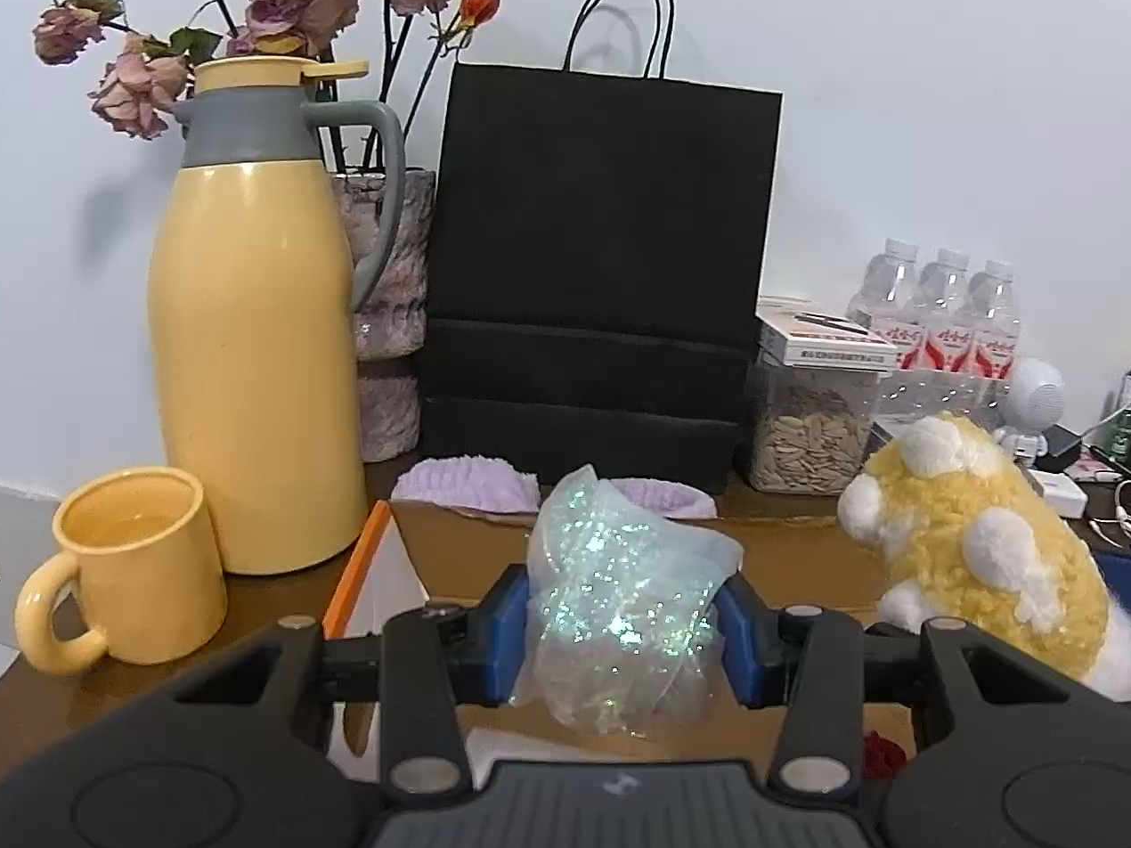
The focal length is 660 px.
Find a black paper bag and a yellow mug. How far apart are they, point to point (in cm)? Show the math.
Black paper bag: at (599, 217), depth ≈ 47.9 cm
Yellow mug: at (139, 555), depth ≈ 25.8 cm
Offset across the image ≈ 31.1 cm
Depth offset = 47.9 - 25.8 = 22.1 cm
Distance = √(offset across the image² + depth offset²) = √(31.1² + 22.1²) = 38.2 cm
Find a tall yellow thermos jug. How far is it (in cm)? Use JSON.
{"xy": [253, 290], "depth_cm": 31.7}
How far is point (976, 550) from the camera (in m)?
0.132
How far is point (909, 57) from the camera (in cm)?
53.7
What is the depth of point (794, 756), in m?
0.063
